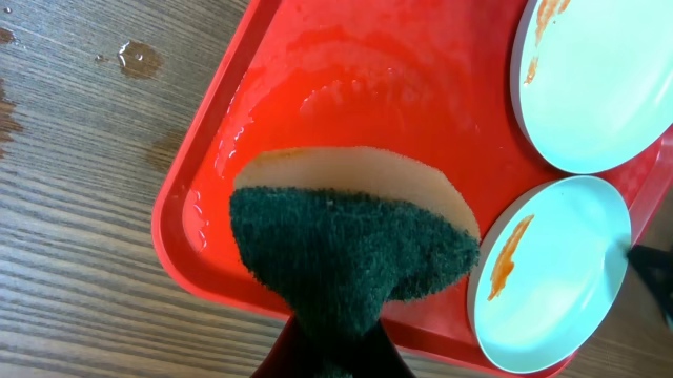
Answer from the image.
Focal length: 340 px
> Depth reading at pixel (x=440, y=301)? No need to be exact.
Approx. 11 inches.
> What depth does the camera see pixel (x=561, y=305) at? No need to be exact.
Approx. 13 inches.
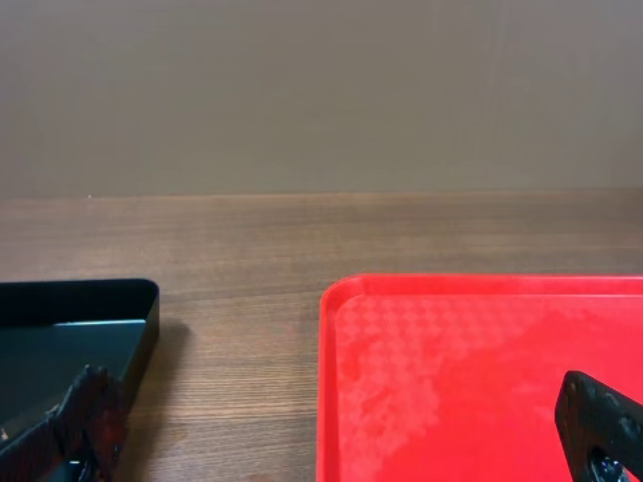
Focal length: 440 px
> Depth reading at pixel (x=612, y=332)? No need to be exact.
Approx. 14 inches.
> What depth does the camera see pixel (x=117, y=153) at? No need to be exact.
Approx. 23 inches.
